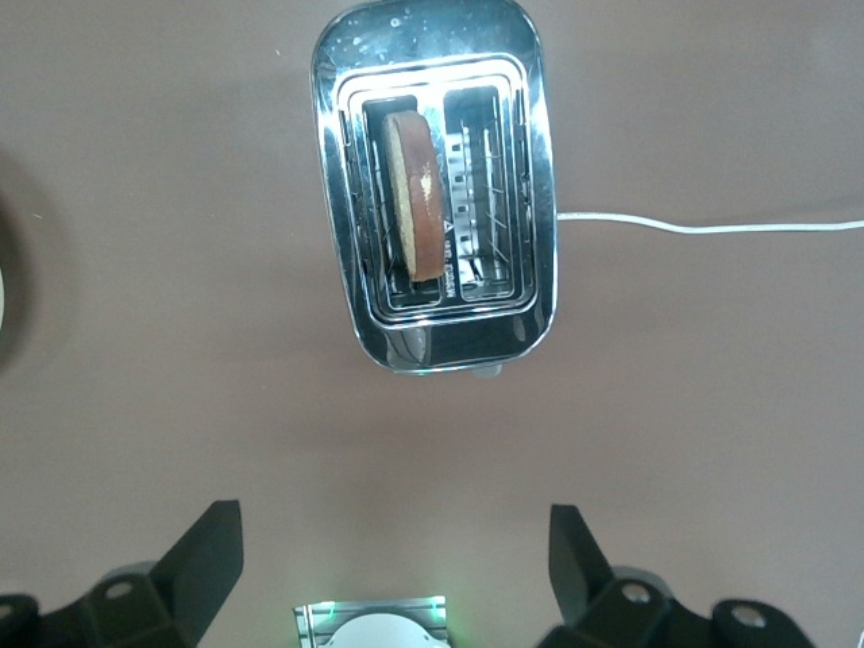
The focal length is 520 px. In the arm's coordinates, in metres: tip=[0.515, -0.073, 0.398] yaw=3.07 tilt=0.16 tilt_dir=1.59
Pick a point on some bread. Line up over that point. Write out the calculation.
Bread: pixel (412, 161)
Spot straight below the gripper: (411, 327)
Error right in the image: about 0.004 m
Error up in the image: about 0.111 m
Image right, in the arm's axes = (cos(yaw), sin(yaw)) = (cos(3.07), sin(3.07)) = (-0.997, 0.072)
Image up, in the arm's axes = (-sin(yaw), cos(yaw)) = (-0.072, -0.997)
Move = error right * image right + error up * image up = 0.004 * (-0.997, 0.072) + 0.111 * (-0.072, -0.997) = (-0.012, -0.110) m
New position = tip + move = (0.515, -0.073) + (-0.012, -0.110) = (0.503, -0.183) m
Length of the move = sqrt((-0.012)^2 + (-0.110)^2) = 0.111 m
Lined up to begin with (within 0.02 m)? 0.111 >= 0.02, so no
